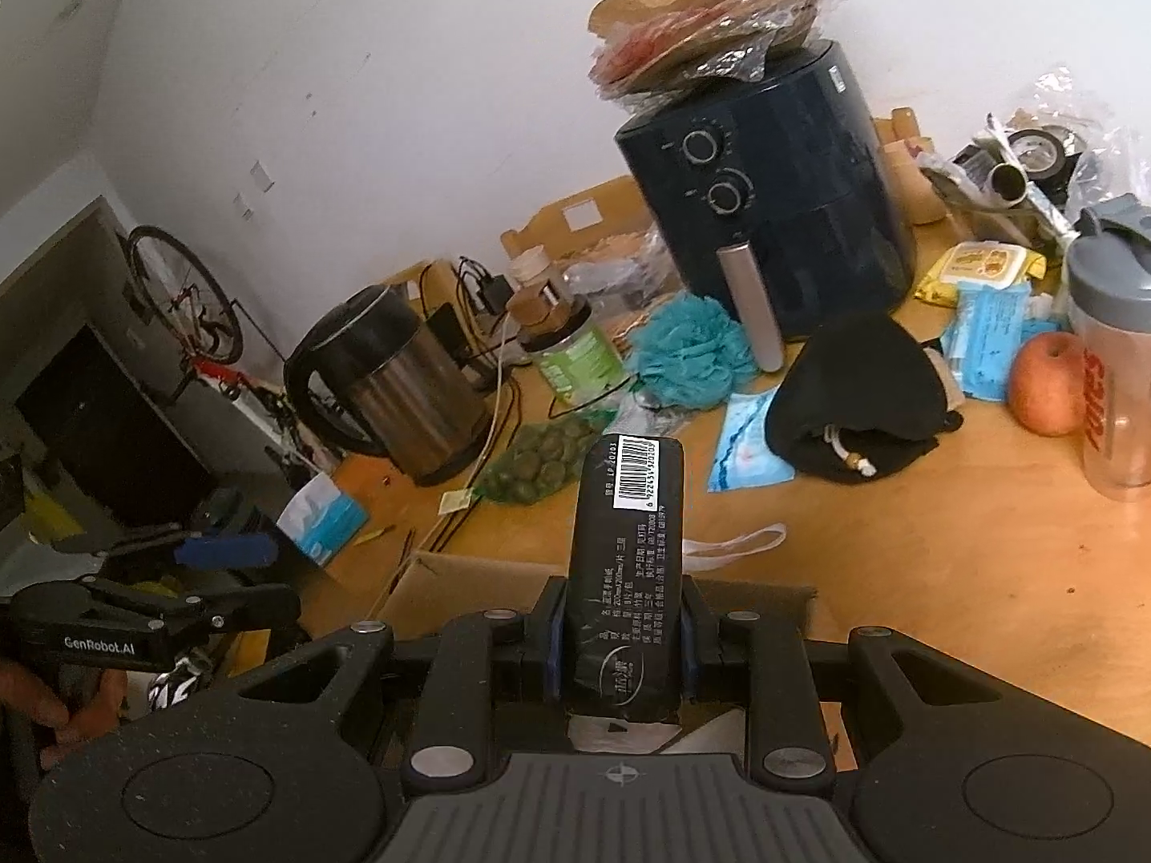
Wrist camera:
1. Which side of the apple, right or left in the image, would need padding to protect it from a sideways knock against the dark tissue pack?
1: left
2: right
1
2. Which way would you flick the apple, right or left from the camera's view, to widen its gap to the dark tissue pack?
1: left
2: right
2
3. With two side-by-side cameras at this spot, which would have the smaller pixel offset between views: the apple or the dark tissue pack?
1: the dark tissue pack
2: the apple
2
